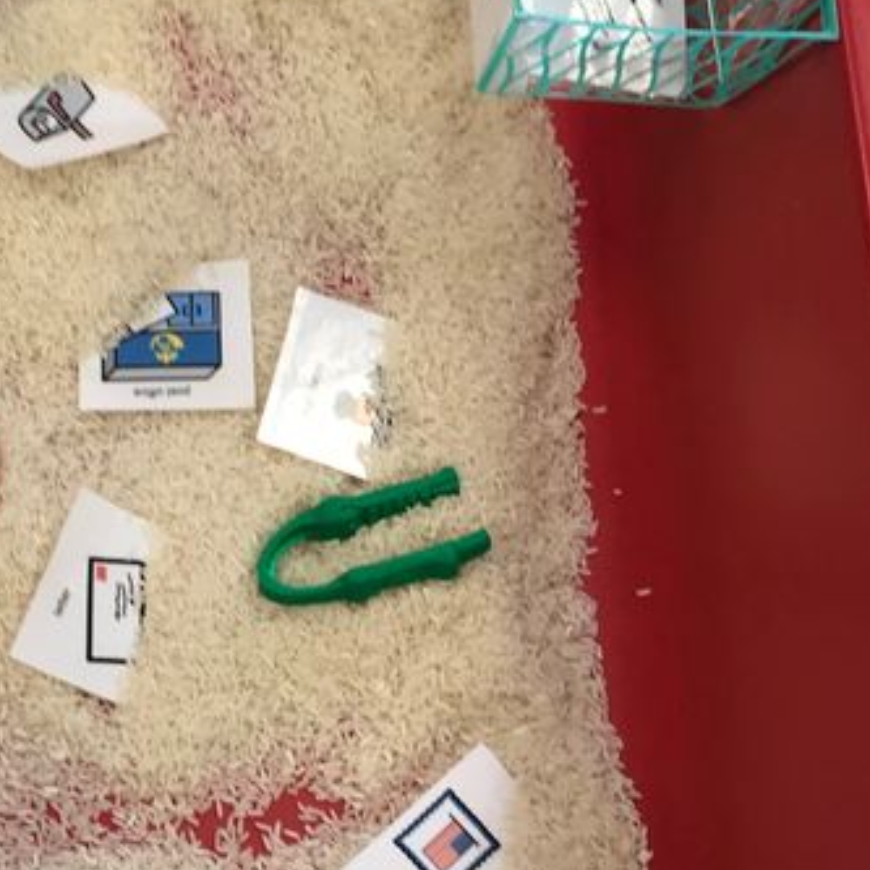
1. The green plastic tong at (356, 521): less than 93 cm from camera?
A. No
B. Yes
A. No
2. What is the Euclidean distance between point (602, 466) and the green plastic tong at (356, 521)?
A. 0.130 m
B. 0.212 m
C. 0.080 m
A. 0.130 m
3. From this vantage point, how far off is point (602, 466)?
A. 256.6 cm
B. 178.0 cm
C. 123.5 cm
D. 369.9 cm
C. 123.5 cm
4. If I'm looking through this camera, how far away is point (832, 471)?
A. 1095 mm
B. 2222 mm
A. 1095 mm
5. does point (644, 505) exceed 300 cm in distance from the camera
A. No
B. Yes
A. No
